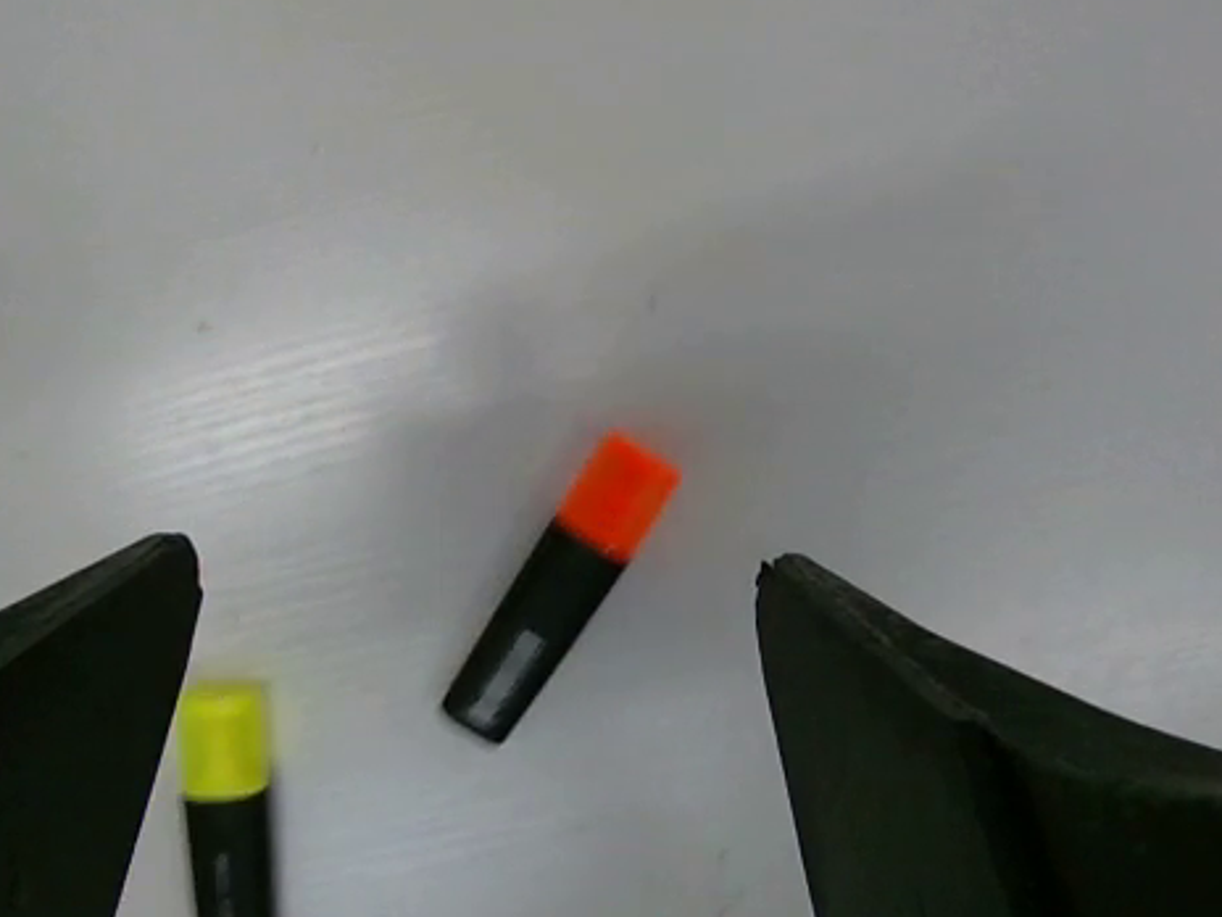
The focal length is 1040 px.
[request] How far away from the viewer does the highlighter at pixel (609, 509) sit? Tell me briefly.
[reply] Roughly 0.314 m.
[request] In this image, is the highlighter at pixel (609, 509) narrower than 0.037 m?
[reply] yes
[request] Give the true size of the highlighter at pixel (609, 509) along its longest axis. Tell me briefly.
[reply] 0.103 m or so.
